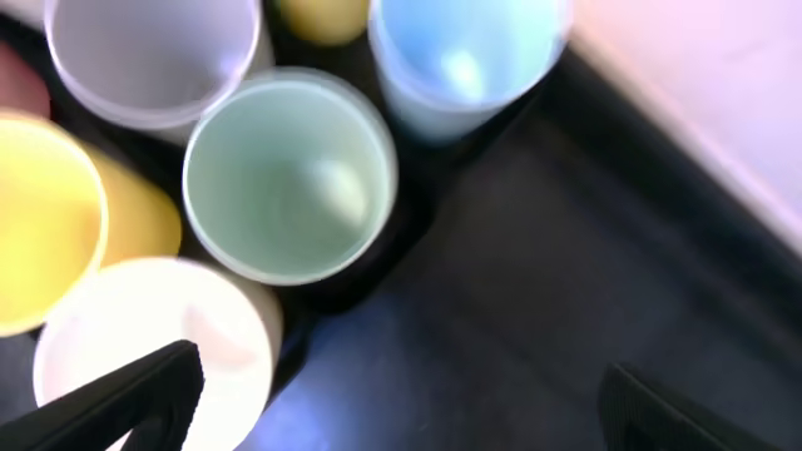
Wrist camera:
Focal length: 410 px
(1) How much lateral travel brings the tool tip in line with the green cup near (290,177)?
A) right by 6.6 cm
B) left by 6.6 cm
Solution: B
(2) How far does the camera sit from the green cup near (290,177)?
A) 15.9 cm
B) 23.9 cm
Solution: B
